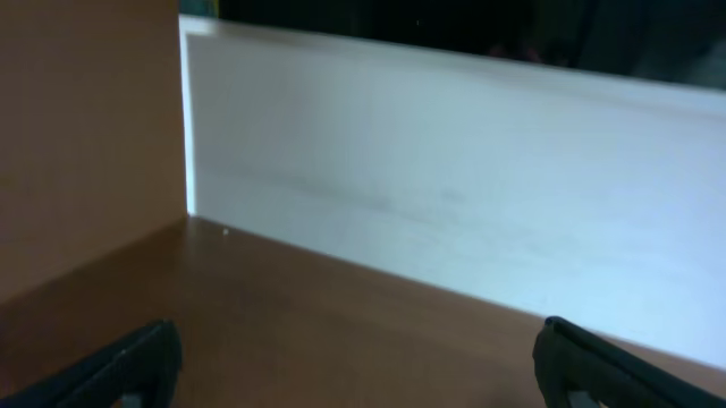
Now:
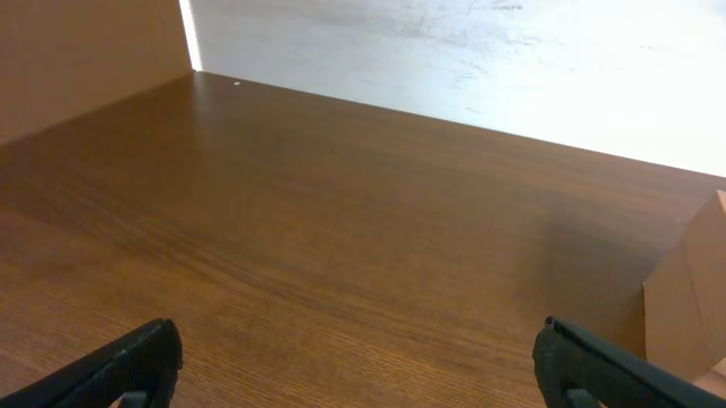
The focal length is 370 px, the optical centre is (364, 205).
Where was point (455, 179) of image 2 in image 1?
[413, 349]
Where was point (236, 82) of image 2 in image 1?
[225, 229]
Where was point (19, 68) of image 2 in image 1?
[38, 232]
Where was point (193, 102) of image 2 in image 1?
[184, 252]
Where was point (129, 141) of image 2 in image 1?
[122, 298]
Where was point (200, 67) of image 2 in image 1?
[194, 211]
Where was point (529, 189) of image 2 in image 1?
[477, 361]
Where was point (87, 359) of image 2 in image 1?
on the gripper
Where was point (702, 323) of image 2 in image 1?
out of view
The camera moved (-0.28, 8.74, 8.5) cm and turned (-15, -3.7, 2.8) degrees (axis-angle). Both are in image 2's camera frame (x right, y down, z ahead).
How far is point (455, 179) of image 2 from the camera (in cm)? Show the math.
Same point in image 1: (413, 349)
Lens distortion: small
With the camera's turn undone = (413, 349) rotated by (15, 3.7, -2.8) degrees = (438, 244)
Disparity in y = 244 − 179 = 65 px
Pixels from centre = 244 − 205 = 39 px
Depth = (focal length × move down − pixels from centre × move ahead) / disparity = (370 × 8.74 − 39 × 8.5) / 65 = (3233.8 − 331.5) / 65 = 2902.3 / 65 = 44.7 cm
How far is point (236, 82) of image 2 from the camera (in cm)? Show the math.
Same point in image 1: (225, 229)
Lens distortion: small
With the camera's turn undone = (225, 229) rotated by (15, 3.7, -2.8) degrees = (249, 138)
Disparity in y = 138 − 82 = 56 px
Pixels from centre = 138 − 205 = -67 px
Depth = (focal length × move down − pixels from centre × move ahead) / disparity = (370 × 8.74 − (-67) × 8.5) / 56 = (3233.8 − (-569.5)) / 56 = 3803.3 / 56 = 67.9 cm
